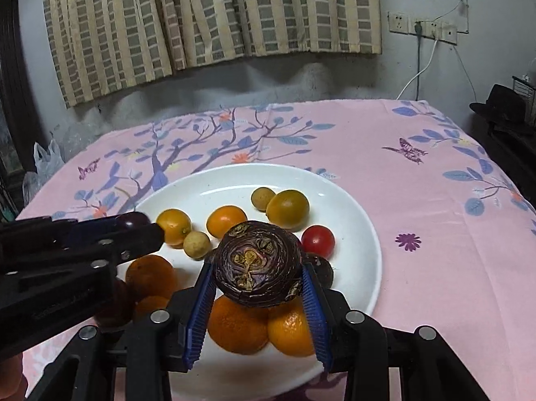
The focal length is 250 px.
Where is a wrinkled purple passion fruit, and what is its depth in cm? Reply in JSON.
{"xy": [257, 263], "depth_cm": 11.1}
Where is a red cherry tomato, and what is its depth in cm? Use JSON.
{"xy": [318, 241], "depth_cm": 19.6}
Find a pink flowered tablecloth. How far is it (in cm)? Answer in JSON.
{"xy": [460, 255], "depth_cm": 17.4}
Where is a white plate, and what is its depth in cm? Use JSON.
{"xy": [355, 214], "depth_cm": 21.1}
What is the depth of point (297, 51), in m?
0.750
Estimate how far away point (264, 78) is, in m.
0.883
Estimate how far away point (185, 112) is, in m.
0.997
